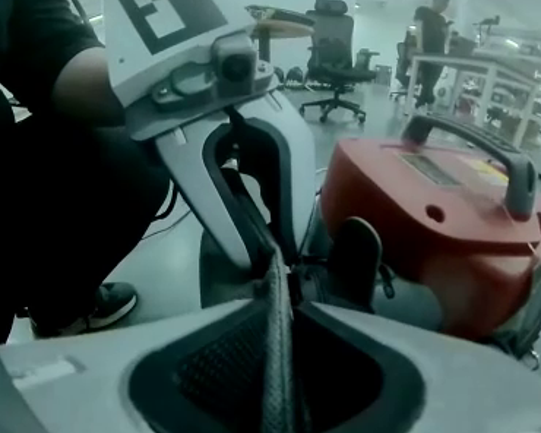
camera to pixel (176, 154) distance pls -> About 11.8 cm
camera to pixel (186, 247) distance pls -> About 60.6 cm
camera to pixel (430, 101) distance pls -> About 190.0 cm
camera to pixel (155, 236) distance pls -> About 63.8 cm
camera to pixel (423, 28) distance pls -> About 135.6 cm
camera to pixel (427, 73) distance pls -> About 167.6 cm
